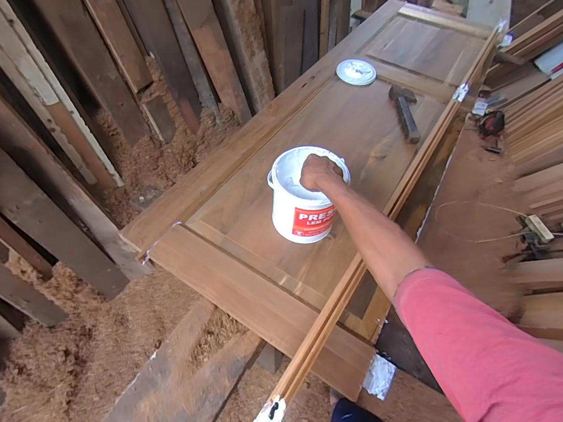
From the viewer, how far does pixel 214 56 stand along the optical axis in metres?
1.161

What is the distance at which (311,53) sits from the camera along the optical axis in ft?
5.007

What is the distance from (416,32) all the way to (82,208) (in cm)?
173.9

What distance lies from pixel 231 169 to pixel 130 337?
88.3 centimetres

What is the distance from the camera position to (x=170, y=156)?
3.969 ft

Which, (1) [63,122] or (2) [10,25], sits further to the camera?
(1) [63,122]

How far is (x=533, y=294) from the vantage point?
4.569 ft

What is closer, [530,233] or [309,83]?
[309,83]

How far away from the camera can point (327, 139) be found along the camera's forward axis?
0.988m

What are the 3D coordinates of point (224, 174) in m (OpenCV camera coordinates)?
(-0.179, -0.114, 0.883)

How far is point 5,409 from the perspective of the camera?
0.994 m

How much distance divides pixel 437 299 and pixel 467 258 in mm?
1550

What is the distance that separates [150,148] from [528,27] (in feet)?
7.942

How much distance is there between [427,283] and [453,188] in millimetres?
1666

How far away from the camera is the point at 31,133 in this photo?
0.792 metres

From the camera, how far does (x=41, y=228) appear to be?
2.908ft

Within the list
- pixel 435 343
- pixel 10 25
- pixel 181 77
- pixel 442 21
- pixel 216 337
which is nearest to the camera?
pixel 435 343

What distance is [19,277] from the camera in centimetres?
93.7

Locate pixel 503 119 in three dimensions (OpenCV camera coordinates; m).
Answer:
(1.551, -0.637, 1.958)

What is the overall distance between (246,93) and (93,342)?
1316 millimetres

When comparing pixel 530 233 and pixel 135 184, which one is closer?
pixel 135 184

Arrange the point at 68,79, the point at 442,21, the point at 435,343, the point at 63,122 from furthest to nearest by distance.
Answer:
the point at 442,21 > the point at 68,79 > the point at 63,122 > the point at 435,343

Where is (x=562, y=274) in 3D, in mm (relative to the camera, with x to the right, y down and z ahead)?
(1312, 297, 1311)
